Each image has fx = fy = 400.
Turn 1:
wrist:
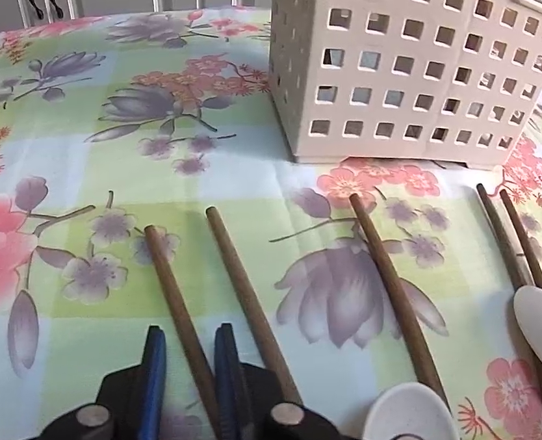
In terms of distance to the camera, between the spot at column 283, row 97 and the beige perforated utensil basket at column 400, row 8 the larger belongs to the spot at column 283, row 97.
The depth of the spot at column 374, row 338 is 14.0 centimeters.
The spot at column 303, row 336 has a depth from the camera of 13.8 centimeters.
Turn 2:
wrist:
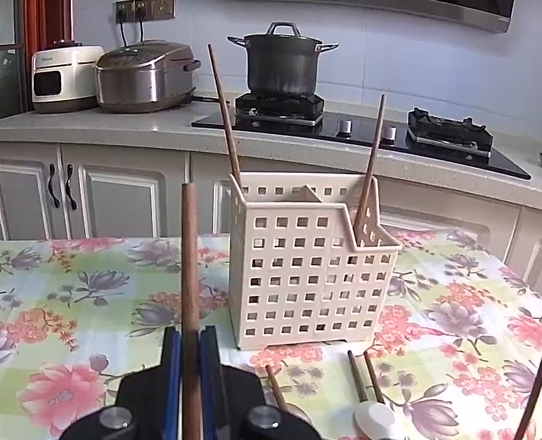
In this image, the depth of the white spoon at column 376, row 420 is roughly 27.6 centimeters.
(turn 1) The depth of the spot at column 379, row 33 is 15.1 centimeters.
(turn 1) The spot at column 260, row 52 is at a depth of 29.2 centimeters.
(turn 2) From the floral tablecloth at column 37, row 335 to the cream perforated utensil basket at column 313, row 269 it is 27.8 centimeters.
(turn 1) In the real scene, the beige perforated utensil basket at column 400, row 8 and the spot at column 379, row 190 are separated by 8.8 centimeters, point to point.
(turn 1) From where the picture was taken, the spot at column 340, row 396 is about 12.4 centimeters away.
